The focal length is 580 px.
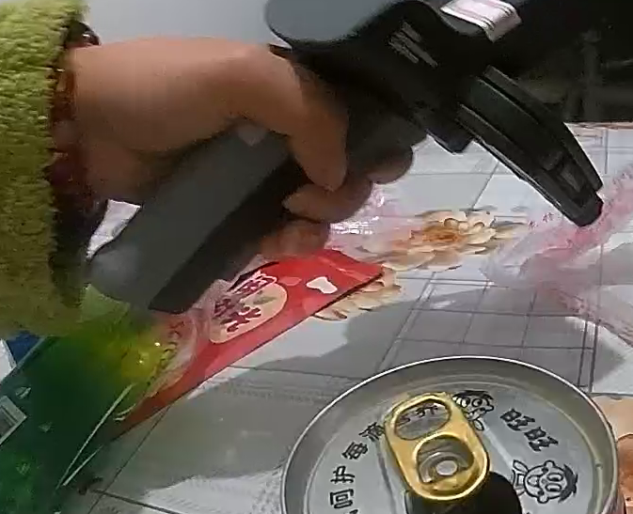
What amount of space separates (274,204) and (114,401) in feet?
0.41

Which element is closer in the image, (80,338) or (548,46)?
(548,46)

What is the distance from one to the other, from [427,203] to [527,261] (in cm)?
13.4

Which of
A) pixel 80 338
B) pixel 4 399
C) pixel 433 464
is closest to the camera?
pixel 433 464

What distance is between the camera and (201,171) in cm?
18.2

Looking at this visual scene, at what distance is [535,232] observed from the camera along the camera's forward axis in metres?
0.37

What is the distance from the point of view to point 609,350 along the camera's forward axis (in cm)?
23.9

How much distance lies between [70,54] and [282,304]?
0.677 feet

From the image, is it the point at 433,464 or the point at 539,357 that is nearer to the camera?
the point at 433,464

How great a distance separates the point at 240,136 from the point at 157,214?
0.116ft

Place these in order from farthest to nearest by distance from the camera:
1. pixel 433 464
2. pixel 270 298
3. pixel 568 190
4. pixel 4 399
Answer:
pixel 270 298
pixel 4 399
pixel 568 190
pixel 433 464

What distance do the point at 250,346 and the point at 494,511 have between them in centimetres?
24.2

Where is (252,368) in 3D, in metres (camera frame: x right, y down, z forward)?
(-0.034, 0.057, 0.300)

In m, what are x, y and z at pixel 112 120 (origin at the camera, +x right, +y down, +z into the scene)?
(-0.067, -0.046, 0.177)

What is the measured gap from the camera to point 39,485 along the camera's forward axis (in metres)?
0.20

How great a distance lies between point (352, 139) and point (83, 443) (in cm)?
16.8

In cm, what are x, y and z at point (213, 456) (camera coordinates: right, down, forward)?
(-4.8, 8.5, 24.5)

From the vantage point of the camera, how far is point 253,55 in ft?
0.56

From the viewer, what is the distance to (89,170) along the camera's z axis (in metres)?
0.19

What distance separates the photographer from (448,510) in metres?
0.08

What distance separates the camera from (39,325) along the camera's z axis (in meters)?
0.20

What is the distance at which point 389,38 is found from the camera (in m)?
0.15
